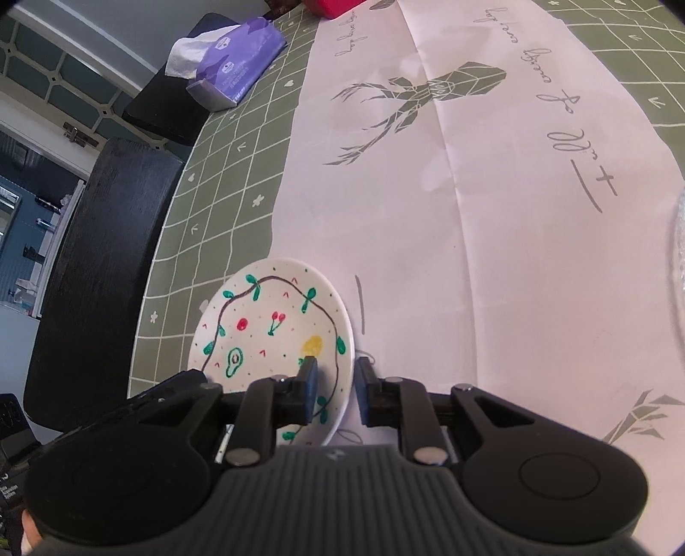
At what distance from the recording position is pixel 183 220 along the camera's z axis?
0.35 meters

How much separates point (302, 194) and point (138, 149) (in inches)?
13.41

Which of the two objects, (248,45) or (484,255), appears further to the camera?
(248,45)

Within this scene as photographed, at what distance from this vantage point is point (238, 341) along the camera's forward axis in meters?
0.19

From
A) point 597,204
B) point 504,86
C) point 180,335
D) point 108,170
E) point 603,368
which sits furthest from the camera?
point 108,170

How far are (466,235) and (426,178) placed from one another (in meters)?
0.05

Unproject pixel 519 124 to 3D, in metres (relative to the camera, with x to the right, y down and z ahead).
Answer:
(0.117, -0.106, 0.163)

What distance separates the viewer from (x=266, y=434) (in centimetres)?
6.5

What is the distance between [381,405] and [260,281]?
12.9cm

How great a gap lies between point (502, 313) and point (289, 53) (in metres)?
0.47

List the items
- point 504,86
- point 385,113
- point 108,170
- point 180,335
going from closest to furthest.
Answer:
1. point 504,86
2. point 385,113
3. point 180,335
4. point 108,170

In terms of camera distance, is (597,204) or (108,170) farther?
(108,170)

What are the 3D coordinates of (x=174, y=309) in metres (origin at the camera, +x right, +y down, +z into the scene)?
(-0.164, 0.021, 0.293)

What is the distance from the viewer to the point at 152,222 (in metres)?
0.40

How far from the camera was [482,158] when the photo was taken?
17.1 centimetres

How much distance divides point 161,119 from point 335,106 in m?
0.37

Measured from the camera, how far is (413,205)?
187 millimetres

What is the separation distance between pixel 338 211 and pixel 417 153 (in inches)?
2.69

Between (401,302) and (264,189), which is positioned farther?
(264,189)

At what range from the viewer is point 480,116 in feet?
0.59

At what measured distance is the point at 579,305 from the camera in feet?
0.39

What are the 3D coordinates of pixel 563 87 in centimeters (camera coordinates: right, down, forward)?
(15.9, -14.3, 15.0)

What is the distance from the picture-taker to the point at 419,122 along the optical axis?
20.6 centimetres
